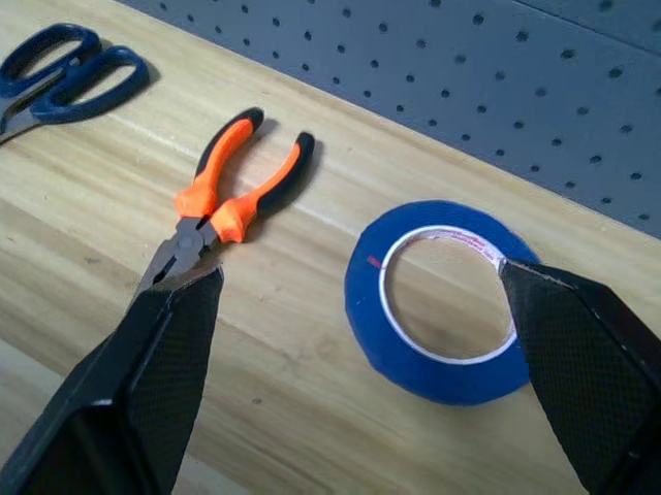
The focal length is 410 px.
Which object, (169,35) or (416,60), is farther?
(169,35)

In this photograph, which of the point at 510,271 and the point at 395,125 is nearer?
the point at 510,271

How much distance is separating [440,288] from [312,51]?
18.1 cm

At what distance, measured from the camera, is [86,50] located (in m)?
0.279

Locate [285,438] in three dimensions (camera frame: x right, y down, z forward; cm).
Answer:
(-1.9, 8.8, 18.4)

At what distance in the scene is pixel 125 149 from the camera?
25.4 centimetres

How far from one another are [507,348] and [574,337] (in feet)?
0.474

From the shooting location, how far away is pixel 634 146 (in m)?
0.231

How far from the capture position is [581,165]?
252 millimetres

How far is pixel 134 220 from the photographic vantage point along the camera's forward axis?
0.230 meters

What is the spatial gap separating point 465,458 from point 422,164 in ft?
0.577

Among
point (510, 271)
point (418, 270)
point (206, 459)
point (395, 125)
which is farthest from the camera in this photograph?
point (395, 125)

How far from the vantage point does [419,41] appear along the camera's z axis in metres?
0.243

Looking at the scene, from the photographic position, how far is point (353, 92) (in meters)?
0.287

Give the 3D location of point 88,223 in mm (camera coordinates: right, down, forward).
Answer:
(-135, -13, 226)

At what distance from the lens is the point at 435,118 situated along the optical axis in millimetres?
275

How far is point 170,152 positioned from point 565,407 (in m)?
0.248
